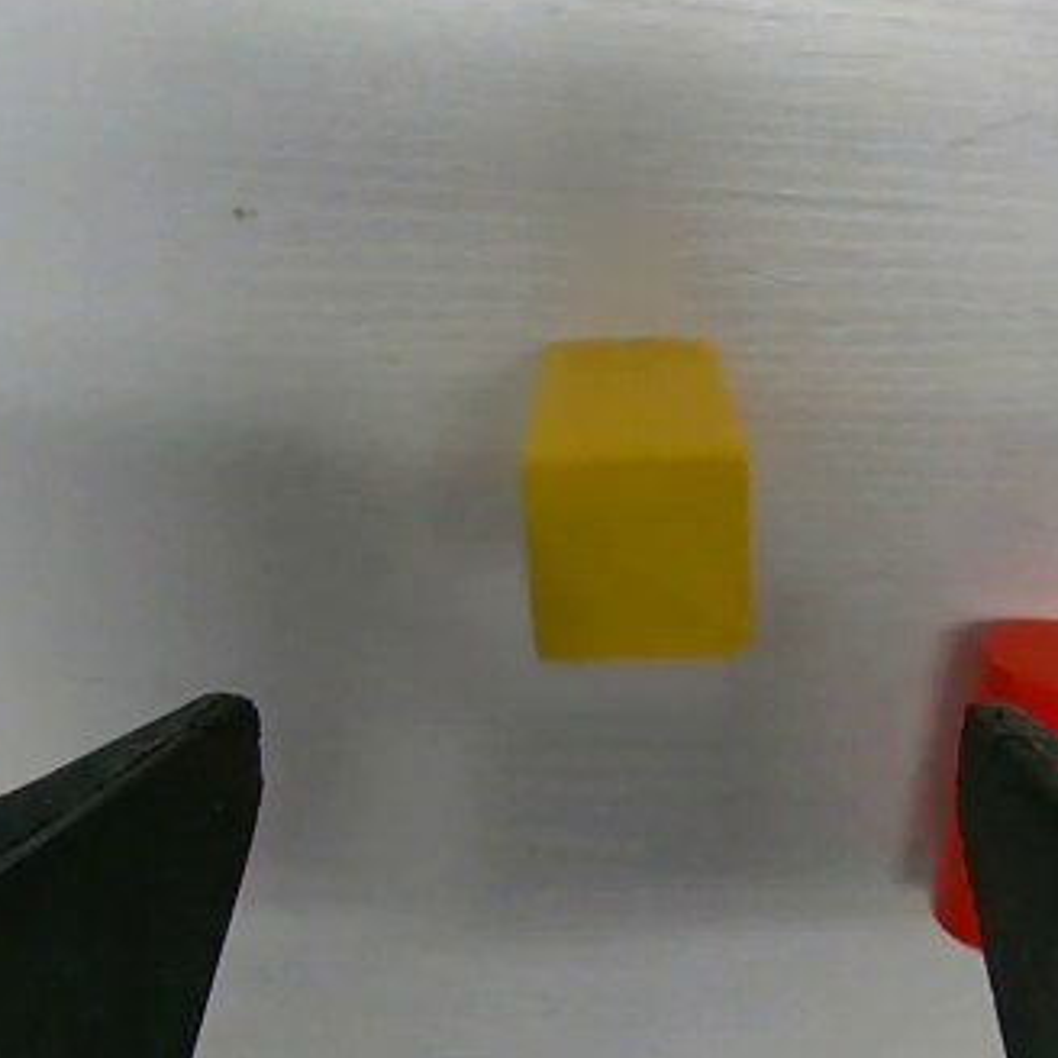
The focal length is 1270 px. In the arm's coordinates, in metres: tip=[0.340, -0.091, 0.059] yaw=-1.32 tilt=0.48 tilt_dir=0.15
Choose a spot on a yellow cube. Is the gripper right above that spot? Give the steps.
Yellow cube: at (640, 501)
Spot straight below the gripper: (597, 569)
Gap right in the image ≈ 0.005 m
Gap up in the image ≈ 0.029 m
Image right, in the arm's axes = (cos(yaw), sin(yaw)) = (cos(-1.32), sin(-1.32)) = (0.248, -0.969)
Image up, in the arm's axes = (-sin(yaw), cos(yaw)) = (0.969, 0.248)
Move = gap right × image right + gap up × image up = 0.005 × (0.248, -0.969) + 0.029 × (0.969, 0.248) = (0.029, 0.002) m
Goal = tip + move = (0.340, -0.091) + (0.029, 0.002) = (0.369, -0.089) m
Length of the move = √(0.029² + 0.002²) = 0.029 m
Lined up (within 0.02 m)? 0.029 ≥ 0.02, so no
